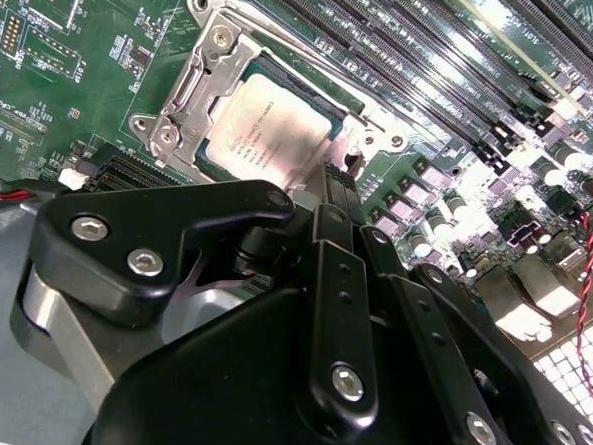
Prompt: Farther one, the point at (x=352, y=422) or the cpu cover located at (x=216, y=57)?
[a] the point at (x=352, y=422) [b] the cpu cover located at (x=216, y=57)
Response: b

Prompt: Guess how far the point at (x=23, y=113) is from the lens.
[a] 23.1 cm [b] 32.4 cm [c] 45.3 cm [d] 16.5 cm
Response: d

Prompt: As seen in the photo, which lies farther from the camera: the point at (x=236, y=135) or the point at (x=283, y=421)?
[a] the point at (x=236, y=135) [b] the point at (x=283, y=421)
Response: a

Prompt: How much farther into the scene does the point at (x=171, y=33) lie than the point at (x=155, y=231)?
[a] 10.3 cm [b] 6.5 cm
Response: b

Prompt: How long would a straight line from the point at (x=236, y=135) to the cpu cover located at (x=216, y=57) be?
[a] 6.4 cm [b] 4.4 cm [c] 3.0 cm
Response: c

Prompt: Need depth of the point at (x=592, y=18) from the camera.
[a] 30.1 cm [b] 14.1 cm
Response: b

